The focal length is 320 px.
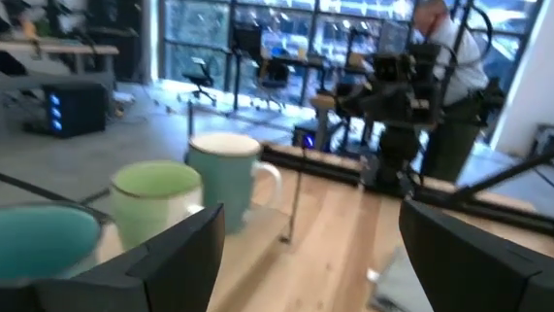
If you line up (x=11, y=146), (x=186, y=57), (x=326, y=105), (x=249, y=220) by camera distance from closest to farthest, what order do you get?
(x=249, y=220), (x=326, y=105), (x=11, y=146), (x=186, y=57)

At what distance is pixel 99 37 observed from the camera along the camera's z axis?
3480 millimetres

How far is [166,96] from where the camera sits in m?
4.61

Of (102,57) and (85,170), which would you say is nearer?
(85,170)

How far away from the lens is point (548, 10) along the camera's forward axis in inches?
135.73

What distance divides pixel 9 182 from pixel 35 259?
7.683 ft

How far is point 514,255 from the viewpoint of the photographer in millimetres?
65

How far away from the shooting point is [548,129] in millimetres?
3656

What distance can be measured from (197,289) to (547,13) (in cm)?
483.8

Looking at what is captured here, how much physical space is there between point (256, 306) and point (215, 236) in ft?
1.04

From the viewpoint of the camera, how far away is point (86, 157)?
254.5cm

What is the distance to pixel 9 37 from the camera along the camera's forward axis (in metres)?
2.58

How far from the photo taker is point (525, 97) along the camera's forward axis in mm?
3684

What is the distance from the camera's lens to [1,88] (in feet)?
8.32

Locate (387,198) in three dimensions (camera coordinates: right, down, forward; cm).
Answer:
(25.6, 9.9, 72.1)

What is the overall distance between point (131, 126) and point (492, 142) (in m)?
4.35

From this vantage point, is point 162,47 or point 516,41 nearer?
point 516,41

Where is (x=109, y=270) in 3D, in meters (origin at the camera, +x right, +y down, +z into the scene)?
(-0.033, 0.023, 0.062)

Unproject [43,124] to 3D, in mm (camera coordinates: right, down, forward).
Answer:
(-2165, -287, 2921)

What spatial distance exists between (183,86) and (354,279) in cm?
491.6

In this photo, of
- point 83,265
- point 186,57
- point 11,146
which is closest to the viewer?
point 83,265

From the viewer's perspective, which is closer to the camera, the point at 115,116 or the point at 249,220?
the point at 249,220

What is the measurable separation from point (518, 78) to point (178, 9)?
4686mm
